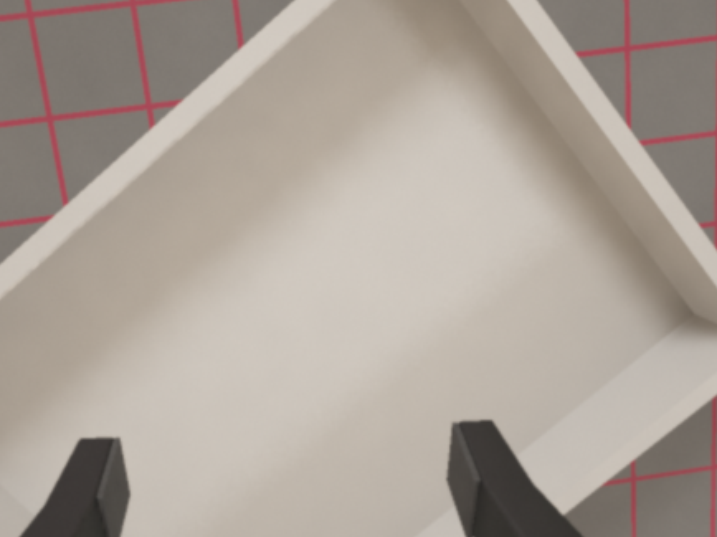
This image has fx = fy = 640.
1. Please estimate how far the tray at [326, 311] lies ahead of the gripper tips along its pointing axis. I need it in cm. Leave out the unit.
6.9
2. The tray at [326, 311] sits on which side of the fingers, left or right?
right
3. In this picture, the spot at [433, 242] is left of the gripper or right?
right
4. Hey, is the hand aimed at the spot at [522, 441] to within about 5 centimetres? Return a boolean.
False
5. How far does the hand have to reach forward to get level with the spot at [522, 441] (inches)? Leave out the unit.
2.4
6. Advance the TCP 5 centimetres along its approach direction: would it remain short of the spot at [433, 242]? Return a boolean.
True
